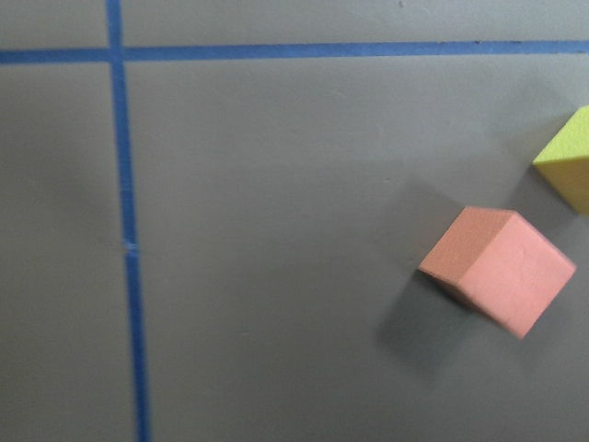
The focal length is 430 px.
<question>I'd like to know which is nearer the camera: point x=517, y=307 or point x=534, y=74. Answer in JSON.</question>
<answer>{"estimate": "point x=517, y=307"}</answer>
<question>the depth at point x=241, y=214, in meters? Answer in JSON.</question>
<answer>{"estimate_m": 0.313}</answer>
<question>What's the straight distance from point x=534, y=74 over to point x=315, y=169, in meters? Answer in JSON.</question>
<answer>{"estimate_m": 0.191}</answer>
<question>How far away does point x=315, y=169 sit from the point where this was shot, in meters? Answer in JSON.</question>
<answer>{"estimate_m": 0.318}</answer>
<question>Report the depth value at point x=7, y=292. Measure in meters. Answer in JSON.</question>
<answer>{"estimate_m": 0.295}</answer>
<question>how far is it point x=241, y=214 to point x=7, y=292
Measure in meters. Answer in JSON.</question>
<answer>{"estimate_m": 0.169}</answer>
